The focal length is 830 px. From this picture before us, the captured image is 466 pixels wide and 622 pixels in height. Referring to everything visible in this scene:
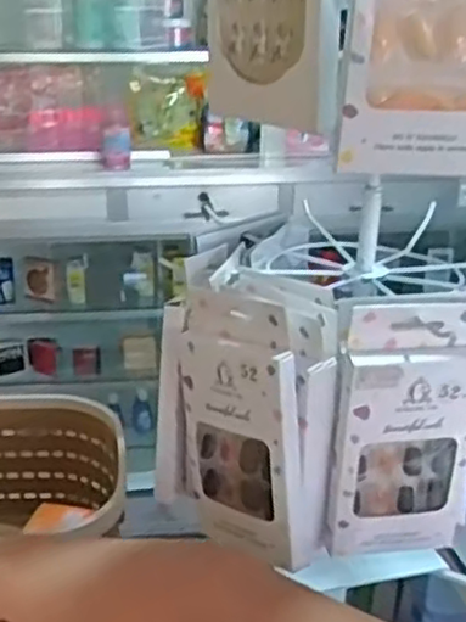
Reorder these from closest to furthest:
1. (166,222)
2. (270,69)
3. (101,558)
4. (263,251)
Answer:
1. (101,558)
2. (270,69)
3. (263,251)
4. (166,222)

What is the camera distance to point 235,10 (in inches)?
15.16

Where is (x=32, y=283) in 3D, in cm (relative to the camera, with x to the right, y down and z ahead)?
(-47.5, -6.5, 193.9)

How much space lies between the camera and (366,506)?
44.6 centimetres

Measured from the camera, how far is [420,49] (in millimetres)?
339

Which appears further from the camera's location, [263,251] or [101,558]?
[263,251]

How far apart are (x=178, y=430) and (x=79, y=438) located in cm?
13.8

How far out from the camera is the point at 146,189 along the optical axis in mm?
1791

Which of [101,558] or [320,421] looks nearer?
[101,558]

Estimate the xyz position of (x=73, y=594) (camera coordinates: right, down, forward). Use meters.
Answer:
(-0.064, 0.115, 0.329)

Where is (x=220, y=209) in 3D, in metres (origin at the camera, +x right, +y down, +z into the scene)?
(-0.029, -0.215, 1.805)

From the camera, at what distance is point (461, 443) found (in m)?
0.437

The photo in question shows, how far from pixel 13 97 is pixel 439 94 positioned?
1.883 metres

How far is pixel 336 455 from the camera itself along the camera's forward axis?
435mm

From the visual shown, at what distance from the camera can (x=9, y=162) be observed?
5.957ft

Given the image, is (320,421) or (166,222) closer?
(320,421)

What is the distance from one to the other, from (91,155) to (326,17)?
152.7 centimetres

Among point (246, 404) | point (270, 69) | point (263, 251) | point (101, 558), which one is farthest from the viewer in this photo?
point (263, 251)

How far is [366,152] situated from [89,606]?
0.217 meters

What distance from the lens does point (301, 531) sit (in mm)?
431

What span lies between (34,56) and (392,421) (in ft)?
6.023

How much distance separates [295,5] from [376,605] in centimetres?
54.0

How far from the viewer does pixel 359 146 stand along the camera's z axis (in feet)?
1.152
